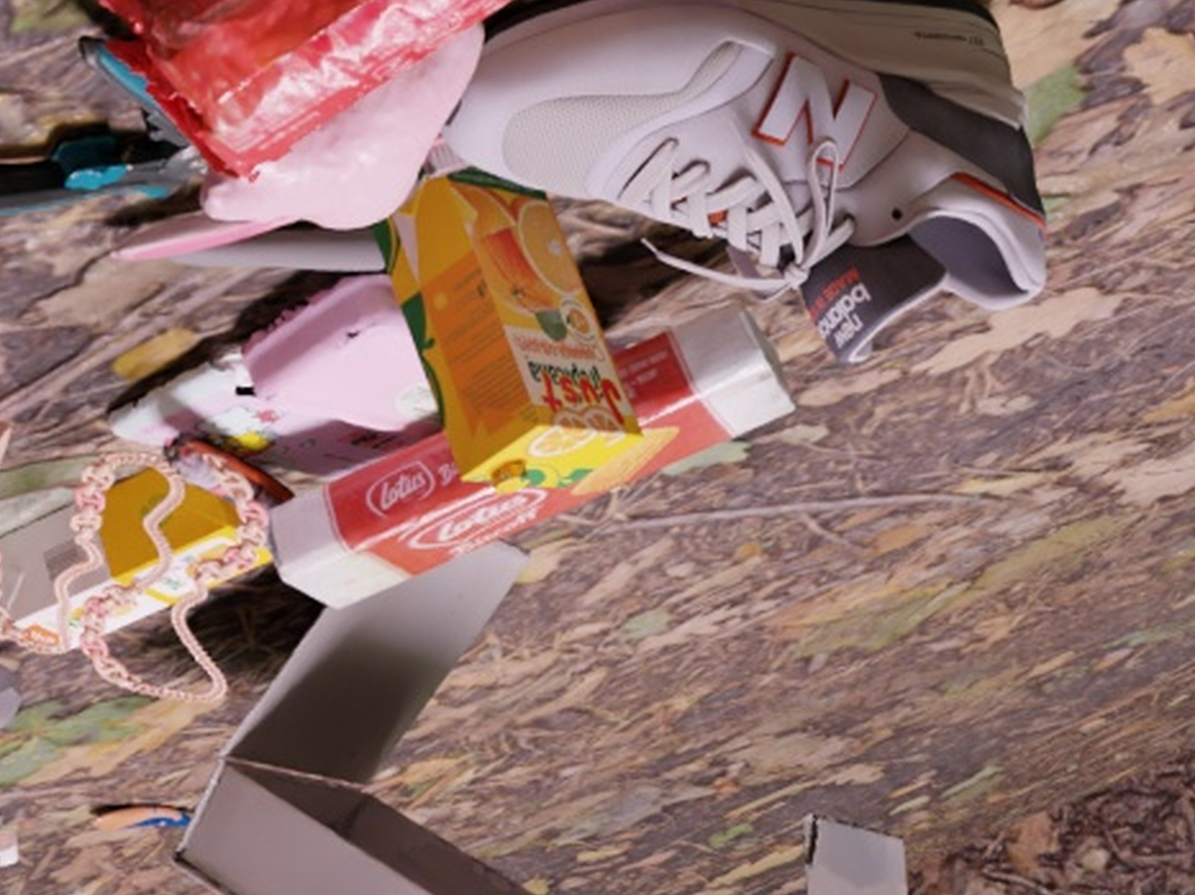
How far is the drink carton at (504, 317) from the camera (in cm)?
84.9
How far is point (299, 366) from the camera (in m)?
0.971
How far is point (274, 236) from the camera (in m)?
0.819
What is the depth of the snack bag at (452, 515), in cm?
98.6
